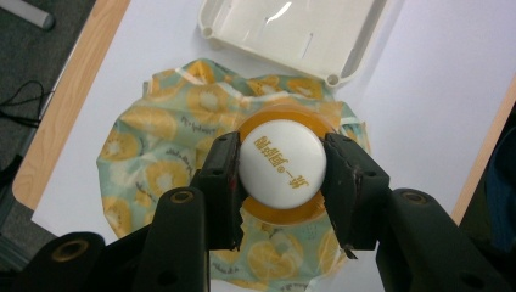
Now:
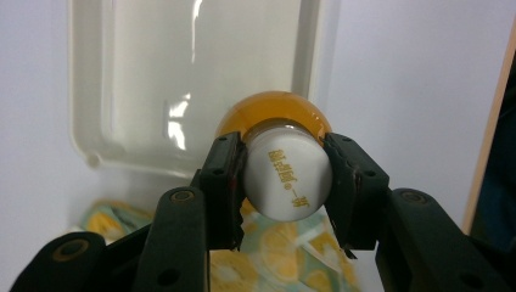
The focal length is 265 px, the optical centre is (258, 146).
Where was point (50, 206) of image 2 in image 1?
[148, 71]
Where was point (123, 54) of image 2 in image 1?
out of view
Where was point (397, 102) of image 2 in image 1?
[437, 61]
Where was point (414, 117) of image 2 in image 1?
[448, 75]
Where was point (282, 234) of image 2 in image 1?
[333, 105]
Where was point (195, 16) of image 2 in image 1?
out of view
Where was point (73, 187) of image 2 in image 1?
[172, 62]
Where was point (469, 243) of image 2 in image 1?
on the gripper
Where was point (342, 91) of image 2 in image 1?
[397, 43]
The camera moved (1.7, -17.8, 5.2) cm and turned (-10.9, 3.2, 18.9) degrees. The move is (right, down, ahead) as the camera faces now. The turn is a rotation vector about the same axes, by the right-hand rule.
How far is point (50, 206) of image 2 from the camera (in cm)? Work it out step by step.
Match in image 1: (148, 71)
Lens distortion: small
With the camera's turn undone = (148, 71) rotated by (10.9, -3.2, -18.9) degrees = (94, 58)
Disparity in y = 58 - 206 = -148 px
Pixels from centre = 58 - 146 = -88 px
Depth = (focal length * move down - pixels from centre * move ahead) / disparity = (265 * (-17.8) - (-88) * 5.2) / (-148) = (-4717 - (-457.6)) / (-148) = -4259.4 / (-148) = 28.8 cm
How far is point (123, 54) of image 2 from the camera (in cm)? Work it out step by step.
Match in image 1: out of view, so can't triangulate
Estimated depth: about 25.0 cm
